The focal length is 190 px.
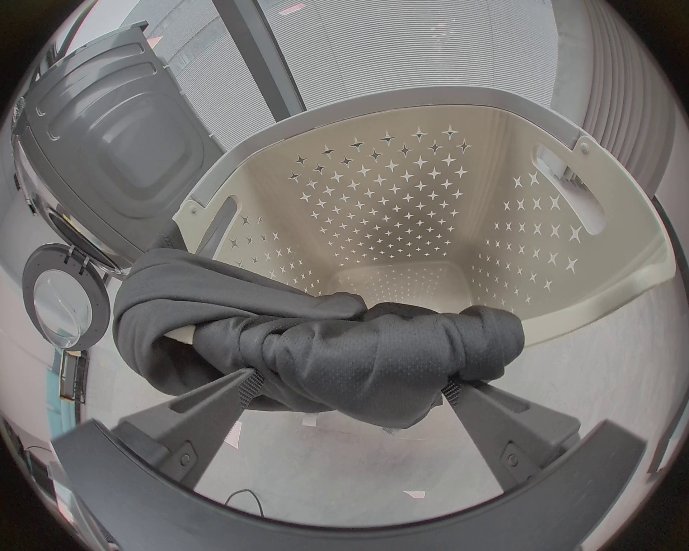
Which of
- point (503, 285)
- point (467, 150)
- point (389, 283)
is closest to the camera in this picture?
point (467, 150)

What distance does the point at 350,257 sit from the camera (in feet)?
1.374

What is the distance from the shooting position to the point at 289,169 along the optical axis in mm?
240

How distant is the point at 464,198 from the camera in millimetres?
248

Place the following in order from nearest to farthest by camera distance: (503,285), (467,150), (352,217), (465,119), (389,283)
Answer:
(465,119), (467,150), (503,285), (352,217), (389,283)

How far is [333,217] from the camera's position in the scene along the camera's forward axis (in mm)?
323

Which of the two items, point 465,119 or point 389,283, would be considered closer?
point 465,119

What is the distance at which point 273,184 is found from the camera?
0.248 m

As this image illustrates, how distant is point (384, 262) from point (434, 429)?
35.6cm

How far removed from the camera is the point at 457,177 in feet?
0.729

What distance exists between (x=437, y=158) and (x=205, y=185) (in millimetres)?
289

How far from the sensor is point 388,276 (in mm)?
425

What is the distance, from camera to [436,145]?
19.0cm

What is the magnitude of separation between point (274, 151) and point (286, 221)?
116 mm

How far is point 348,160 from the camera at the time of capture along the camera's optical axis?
0.229 m

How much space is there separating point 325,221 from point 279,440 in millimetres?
467

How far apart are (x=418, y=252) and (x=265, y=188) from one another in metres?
0.317

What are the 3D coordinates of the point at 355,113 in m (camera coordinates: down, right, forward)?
(-0.186, 0.011, 0.174)

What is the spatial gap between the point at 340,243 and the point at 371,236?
6.5 cm

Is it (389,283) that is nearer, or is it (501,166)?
(501,166)

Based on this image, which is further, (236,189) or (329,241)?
(329,241)

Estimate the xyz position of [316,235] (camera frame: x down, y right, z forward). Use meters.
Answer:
(-0.076, -0.055, 0.352)

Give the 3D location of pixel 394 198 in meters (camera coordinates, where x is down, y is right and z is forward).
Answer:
(-0.120, 0.078, 0.278)
